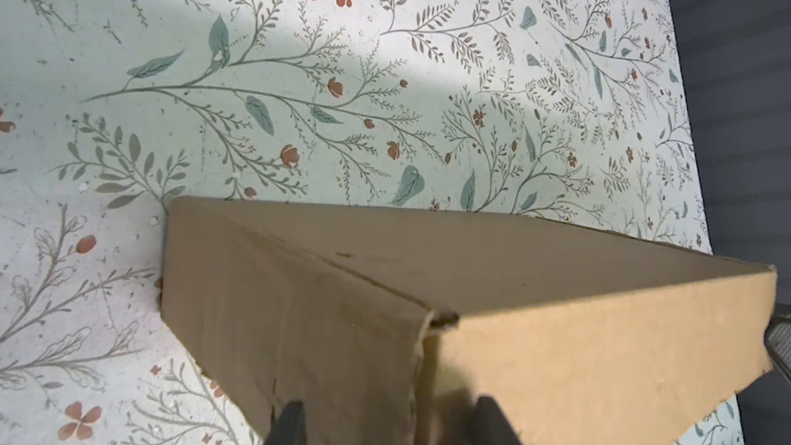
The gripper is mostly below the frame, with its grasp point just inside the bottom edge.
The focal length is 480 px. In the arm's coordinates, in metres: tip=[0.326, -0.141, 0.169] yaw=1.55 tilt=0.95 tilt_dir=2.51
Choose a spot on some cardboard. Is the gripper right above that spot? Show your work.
Cardboard: at (380, 314)
Spot straight below the gripper: (383, 430)
Error right in the picture ≈ 0.001 m
Error up in the picture ≈ 0.020 m
Picture right, in the arm's axes = (cos(yaw), sin(yaw)) = (cos(1.55), sin(1.55)) = (0.021, 1.000)
Picture up, in the arm's axes = (-sin(yaw), cos(yaw)) = (-1.000, 0.021)
Move = error right · picture right + error up · picture up = 0.001 · (0.021, 1.000) + 0.020 · (-1.000, 0.021) = (-0.020, 0.001) m
New position = tip + move = (0.326, -0.141) + (-0.020, 0.001) = (0.306, -0.140) m
Distance to move = √((-0.020)² + 0.001²) = 0.02002 m
Lined up (within 0.02 m)? 0.02002 ≥ 0.02, so no
